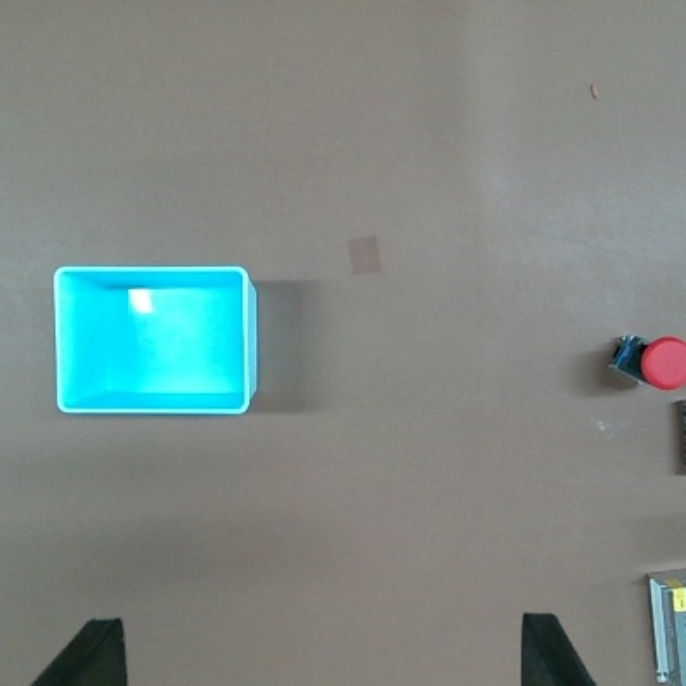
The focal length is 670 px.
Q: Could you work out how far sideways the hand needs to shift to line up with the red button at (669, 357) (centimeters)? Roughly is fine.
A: 22 centimeters to the right
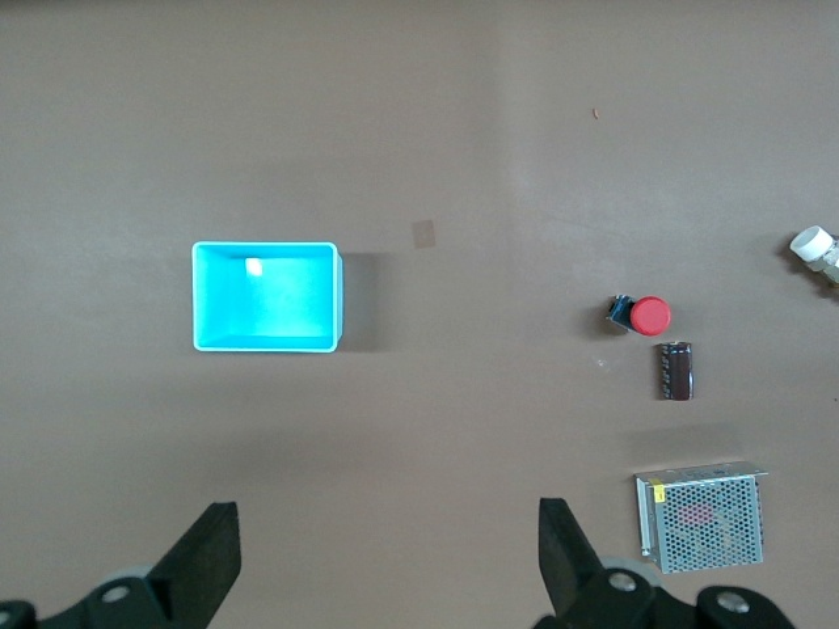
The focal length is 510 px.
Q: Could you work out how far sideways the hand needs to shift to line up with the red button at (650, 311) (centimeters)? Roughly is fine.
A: 23 centimeters to the right
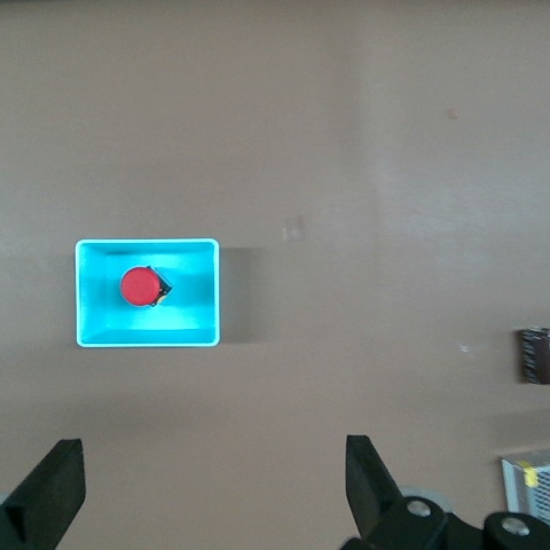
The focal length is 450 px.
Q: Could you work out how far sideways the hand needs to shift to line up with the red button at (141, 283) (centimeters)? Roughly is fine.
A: 9 centimeters to the left
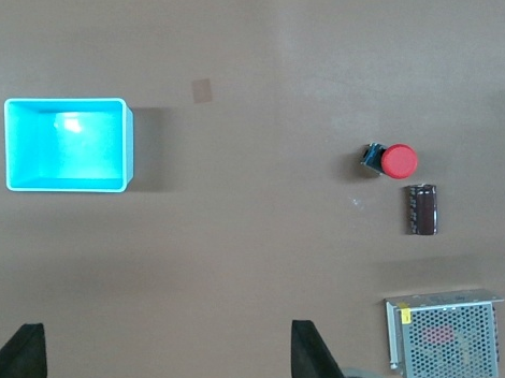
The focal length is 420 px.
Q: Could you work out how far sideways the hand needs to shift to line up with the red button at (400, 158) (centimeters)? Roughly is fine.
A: 23 centimeters to the right
